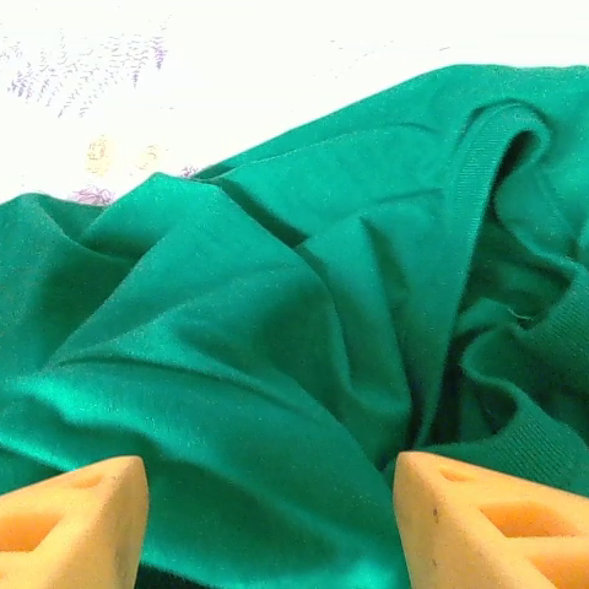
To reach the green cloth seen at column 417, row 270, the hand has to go right.
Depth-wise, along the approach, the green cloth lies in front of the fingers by 0.085 m.
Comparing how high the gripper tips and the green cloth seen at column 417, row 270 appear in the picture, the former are lower.
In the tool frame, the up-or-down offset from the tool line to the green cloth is 0.009 m up.
